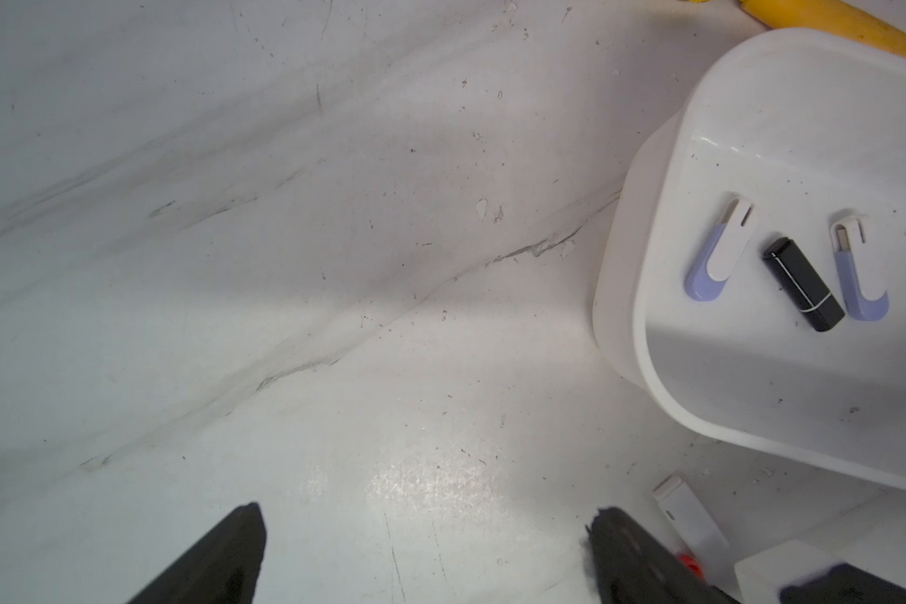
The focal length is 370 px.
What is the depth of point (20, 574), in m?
0.21
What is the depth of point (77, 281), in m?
0.20
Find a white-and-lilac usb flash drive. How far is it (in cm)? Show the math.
Location: (729, 238)
Edge pixels: (695, 299), (749, 202)
Span in pixels = √((749 - 695)² + (299 - 202)²) = 111 px
Actual span ≈ 6.0 cm
Distance = focal length × actual span / span in pixels = 370 × 6.0 / 111 = 20.0 cm
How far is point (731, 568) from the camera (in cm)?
23.0
